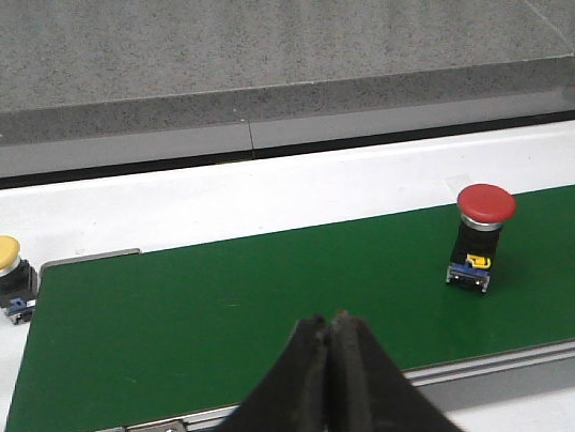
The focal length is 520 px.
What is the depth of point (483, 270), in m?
0.372
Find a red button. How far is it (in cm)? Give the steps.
Pixel: (483, 202)
Edge pixels: (457, 203), (515, 203)
Apparent size = 515 - 457 = 58 px
Real size ≈ 3.7 cm
Distance = focal length × real size / apparent size = 520 × 3.7 / 58 = 33.2 cm
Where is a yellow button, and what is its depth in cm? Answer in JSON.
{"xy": [1, 246], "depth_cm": 43.1}
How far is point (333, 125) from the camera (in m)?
0.613
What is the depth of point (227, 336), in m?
0.370
